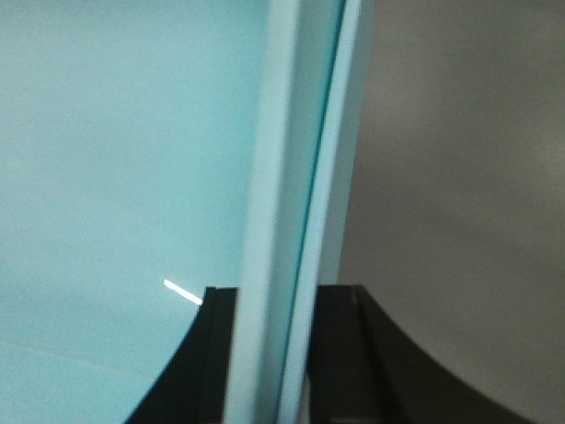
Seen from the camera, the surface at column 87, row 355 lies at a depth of 22 centimeters.
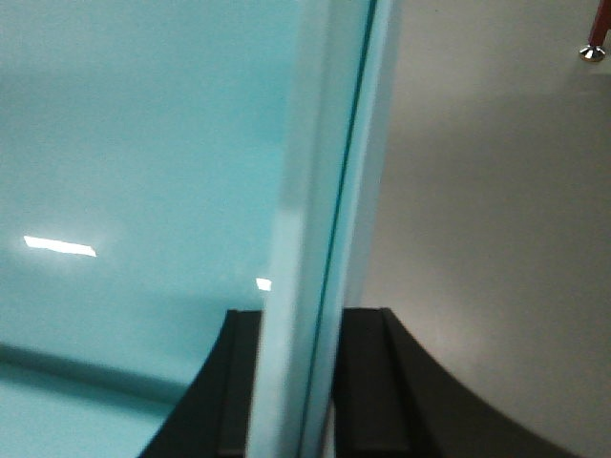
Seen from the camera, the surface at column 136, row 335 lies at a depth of 18 centimeters.
